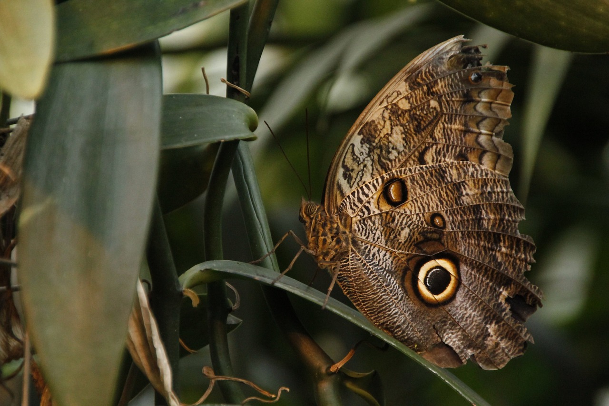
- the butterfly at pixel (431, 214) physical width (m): 0.055
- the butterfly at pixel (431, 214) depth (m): 0.223
